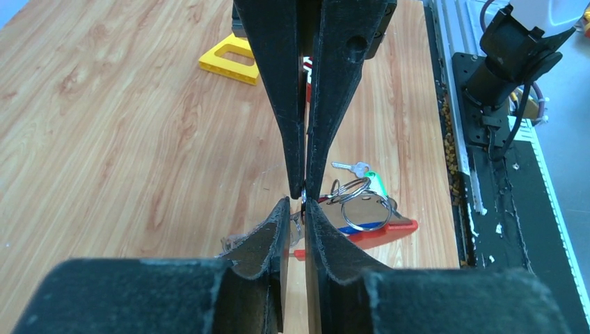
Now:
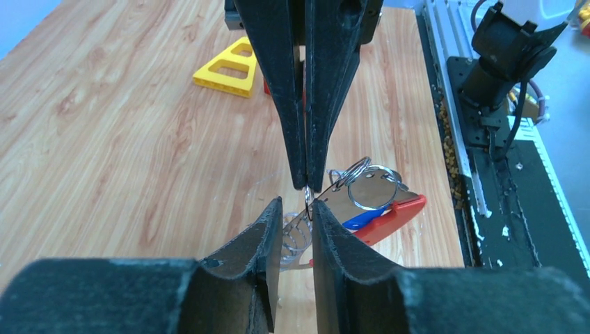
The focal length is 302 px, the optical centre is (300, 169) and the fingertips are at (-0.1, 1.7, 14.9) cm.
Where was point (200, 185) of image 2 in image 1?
[206, 172]
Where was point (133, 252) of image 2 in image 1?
[141, 237]
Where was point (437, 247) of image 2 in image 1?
[435, 242]
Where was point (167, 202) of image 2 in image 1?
[173, 188]
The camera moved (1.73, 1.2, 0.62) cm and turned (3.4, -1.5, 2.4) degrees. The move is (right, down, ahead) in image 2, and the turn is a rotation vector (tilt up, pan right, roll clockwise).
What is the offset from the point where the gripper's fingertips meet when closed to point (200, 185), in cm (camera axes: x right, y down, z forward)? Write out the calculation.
In image 1: (206, 172)
Lens distortion: small
With the camera's turn undone = (206, 172) rotated by (-3.4, 1.5, -2.4) degrees = (215, 194)
Disparity in x = 215 - 200 = 15 px
Pixels from centre = 215 - 300 = -85 px
Depth = (focal length * move right - pixels from centre * move ahead) / disparity = (302 * 1.73 - (-85) * 0.62) / 15 = (522.46 - (-52.7)) / 15 = 575.16 / 15 = 38.3 cm
Right of the camera = (x - centre x) * depth / focal length = (200 - 300) * 38.3 / 302 = -12.7 cm
Down from the camera = (y - centre y) * depth / focal length = (185 - 169) * 38.3 / 302 = 2.0 cm
From the fingertips = (right, down, depth) - fingertips = (-12.7, 2.0, 38.3) - (-0.1, 1.7, 14.9) = (-12.6, 0.3, 23.4) cm
Between the fingers? no
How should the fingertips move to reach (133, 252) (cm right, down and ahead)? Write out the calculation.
In image 1: (141, 237)
Lens distortion: small
With the camera's turn undone = (141, 237) rotated by (-3.4, 1.5, -2.4) degrees = (152, 262)
Disparity in x = 152 - 133 = 19 px
Pixels from centre = 152 - 300 = -148 px
Depth = (focal length * move right - pixels from centre * move ahead) / disparity = (302 * 1.73 - (-148) * 0.62) / 19 = (522.46 - (-91.76)) / 19 = 614.22 / 19 = 32.3 cm
Right of the camera: about -18.0 cm
Down from the camera: about 9.0 cm
From the fingertips = (right, down, depth) - fingertips = (-18.0, 9.0, 32.3) - (-0.1, 1.7, 14.9) = (-17.9, 7.3, 17.4) cm
Between the fingers? no
